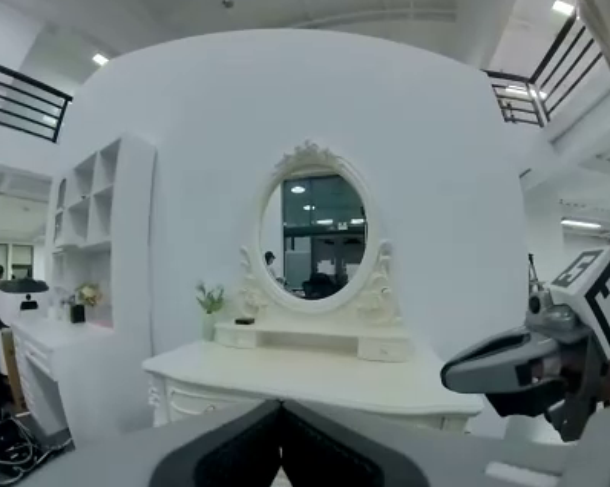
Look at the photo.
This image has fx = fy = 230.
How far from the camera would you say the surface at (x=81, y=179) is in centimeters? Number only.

130.5

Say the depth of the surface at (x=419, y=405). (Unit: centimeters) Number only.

43.2

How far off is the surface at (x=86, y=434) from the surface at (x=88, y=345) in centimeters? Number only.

50.5

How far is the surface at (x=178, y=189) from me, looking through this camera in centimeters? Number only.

127.1

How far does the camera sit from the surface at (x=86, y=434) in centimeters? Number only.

62.1

